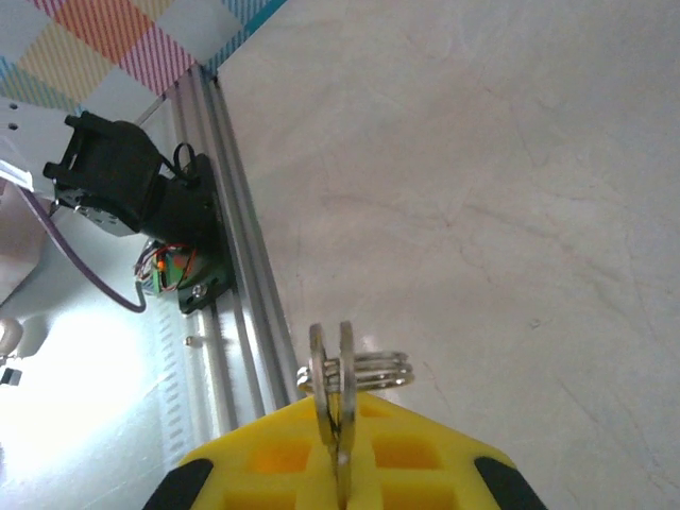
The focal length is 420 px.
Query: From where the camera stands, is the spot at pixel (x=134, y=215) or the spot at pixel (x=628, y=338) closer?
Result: spot at pixel (x=628, y=338)
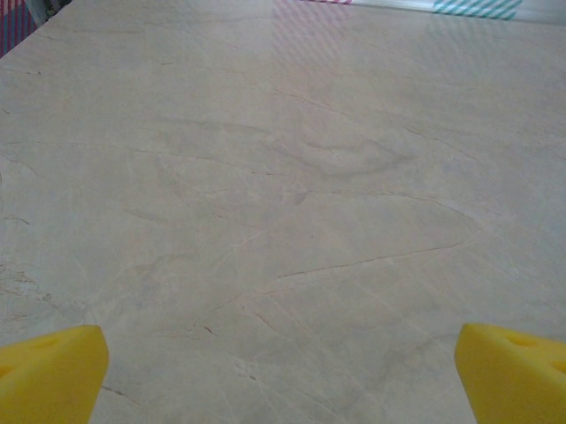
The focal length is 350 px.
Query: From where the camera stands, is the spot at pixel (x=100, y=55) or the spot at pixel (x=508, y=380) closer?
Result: spot at pixel (x=508, y=380)
